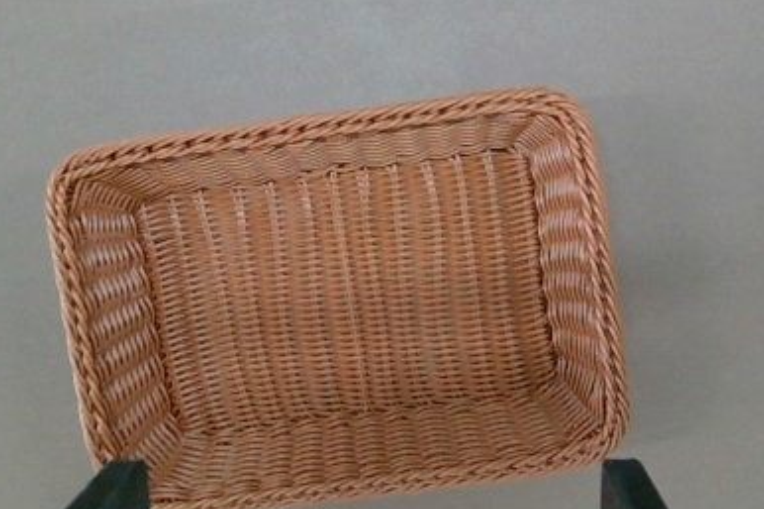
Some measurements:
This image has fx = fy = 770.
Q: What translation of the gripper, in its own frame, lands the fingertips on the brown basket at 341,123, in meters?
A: The fingertips will meet the brown basket at 341,123 after a gripper-frame move of 0.042 m left, 0.074 m up and 0.313 m forward.
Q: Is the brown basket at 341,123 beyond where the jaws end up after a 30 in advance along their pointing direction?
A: no
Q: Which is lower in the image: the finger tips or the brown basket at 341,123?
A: The finger tips are lower in the image.
